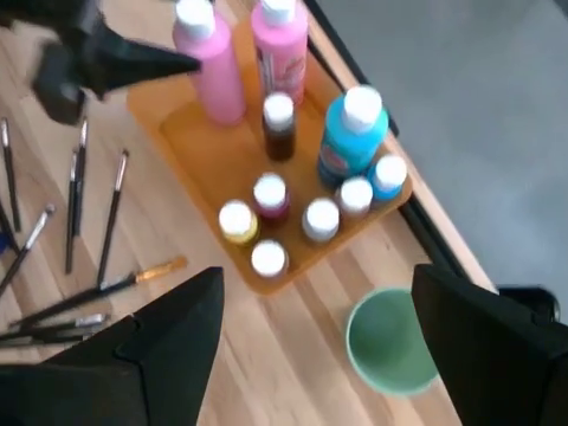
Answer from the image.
[request] Compute the up-down displacement of the teal bottle at pixel [356, 128] from the gripper's pointing axis in the gripper frame. [cm]
[reply] 1.4 cm up
[request] To point the jaws dead-on at the pink bottle at pixel [270, 27], how much should they move horizontally and vertically in the gripper's frame? [cm]
[reply] 2.7 cm left, 8.8 cm up
[request] On which side, left or right, of the fingers is the teal bottle at pixel [356, 128]?
[reply] Right
[request] Find: distance between gripper tips and the orange tray at pixel [214, 154]. [cm]
[reply] Around 35.6 cm
